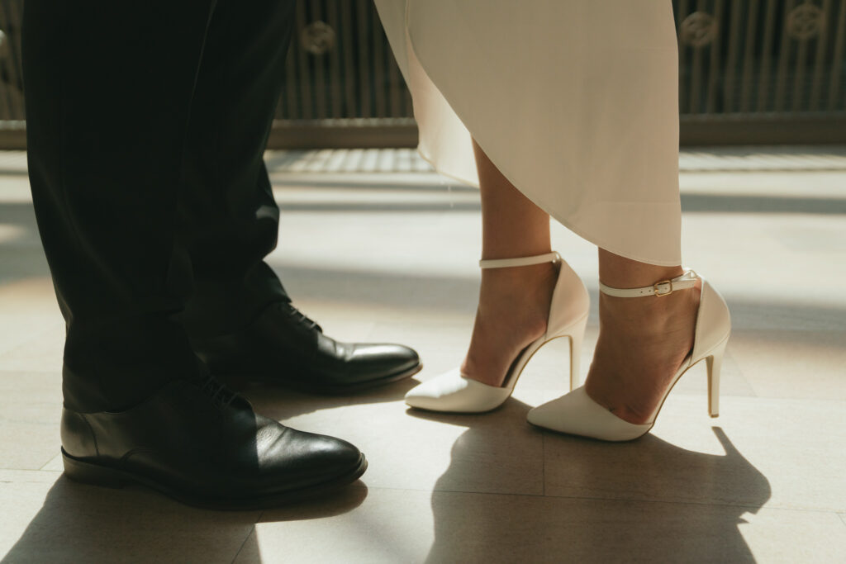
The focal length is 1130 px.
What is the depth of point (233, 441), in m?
1.010
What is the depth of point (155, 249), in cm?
98.5
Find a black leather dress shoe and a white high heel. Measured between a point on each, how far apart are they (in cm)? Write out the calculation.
Black leather dress shoe: pixel (204, 451), depth ≈ 100.1 cm
White high heel: pixel (703, 348), depth ≈ 109.7 cm
Offset in the image plane ≈ 47.4 cm
Depth offset = 109.7 - 100.1 = 9.6 cm
Straight-line distance = √(offset in the image plane² + depth offset²) = √(47.4² + 9.6²) = 48.4 cm
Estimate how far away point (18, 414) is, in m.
1.173
